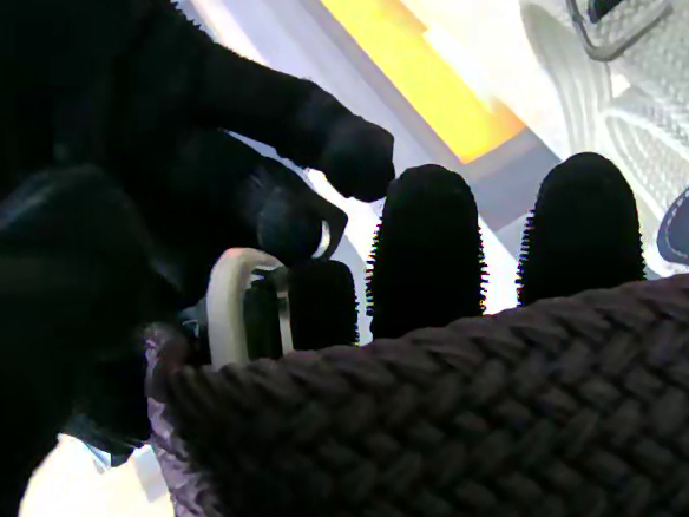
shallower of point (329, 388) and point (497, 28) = point (329, 388)
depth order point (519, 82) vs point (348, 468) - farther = point (519, 82)
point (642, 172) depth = 29.8cm
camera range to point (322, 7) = 69.9cm
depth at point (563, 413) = 6.3cm
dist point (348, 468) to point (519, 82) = 46.9cm
